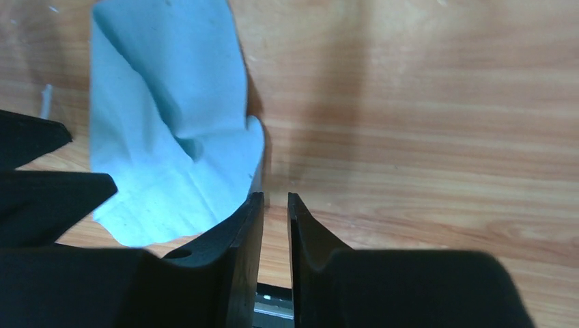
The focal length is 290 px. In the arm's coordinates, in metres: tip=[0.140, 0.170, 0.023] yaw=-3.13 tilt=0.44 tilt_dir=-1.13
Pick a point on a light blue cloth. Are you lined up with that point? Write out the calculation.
Light blue cloth: pixel (177, 143)
Going straight down, the gripper lands at: (279, 189)
Error right in the image ≈ -0.053 m
Error up in the image ≈ 0.025 m
Image right, in the arm's axes = (cos(yaw), sin(yaw)) = (cos(-3.13), sin(-3.13)) = (-1.000, -0.012)
Image up, in the arm's axes = (-sin(yaw), cos(yaw)) = (0.012, -1.000)
Move = error right × image right + error up × image up = -0.053 × (-1.000, -0.012) + 0.025 × (0.012, -1.000) = (0.053, -0.024) m
Goal = tip + move = (0.140, 0.170) + (0.053, -0.024) = (0.193, 0.146) m
Distance to move = √(0.053² + (-0.024)²) = 0.058 m
Lined up (within 0.02 m)? 0.058 ≥ 0.02, so no
